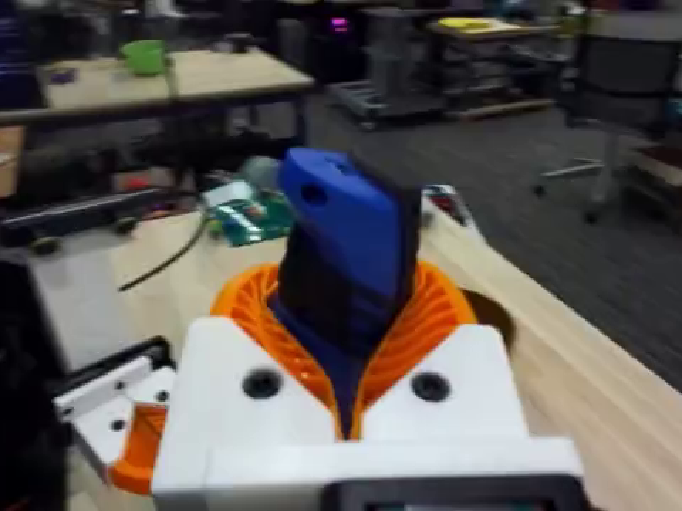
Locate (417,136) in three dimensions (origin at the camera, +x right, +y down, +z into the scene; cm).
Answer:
(55.0, -86.3, 377.5)

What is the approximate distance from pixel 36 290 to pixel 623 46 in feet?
9.091

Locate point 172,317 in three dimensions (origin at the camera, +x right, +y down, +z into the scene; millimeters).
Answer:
(-256, 94, 787)

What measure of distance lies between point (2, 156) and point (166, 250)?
0.951m

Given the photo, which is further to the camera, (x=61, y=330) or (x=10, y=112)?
(x=10, y=112)

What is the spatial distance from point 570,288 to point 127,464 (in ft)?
6.607

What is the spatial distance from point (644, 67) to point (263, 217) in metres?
2.234

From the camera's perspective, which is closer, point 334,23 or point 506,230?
point 506,230

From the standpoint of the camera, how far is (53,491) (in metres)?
0.495

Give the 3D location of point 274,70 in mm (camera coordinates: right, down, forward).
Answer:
(-337, -946, 2627)

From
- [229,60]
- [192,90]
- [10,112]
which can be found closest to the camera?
[10,112]

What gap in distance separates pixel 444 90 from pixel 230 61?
1908 mm

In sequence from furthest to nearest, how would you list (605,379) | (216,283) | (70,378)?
(216,283) > (605,379) > (70,378)

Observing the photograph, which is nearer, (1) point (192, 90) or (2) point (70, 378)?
(2) point (70, 378)

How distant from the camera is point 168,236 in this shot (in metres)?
1.013

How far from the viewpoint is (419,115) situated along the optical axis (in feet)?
13.179

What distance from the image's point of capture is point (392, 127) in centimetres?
396.9

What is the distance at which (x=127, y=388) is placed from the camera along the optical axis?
0.411 meters

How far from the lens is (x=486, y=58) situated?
423.9cm

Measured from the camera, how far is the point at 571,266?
2.227m

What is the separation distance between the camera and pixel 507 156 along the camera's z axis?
3447 millimetres

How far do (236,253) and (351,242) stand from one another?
82.5 cm

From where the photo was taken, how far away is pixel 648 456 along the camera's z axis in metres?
0.597
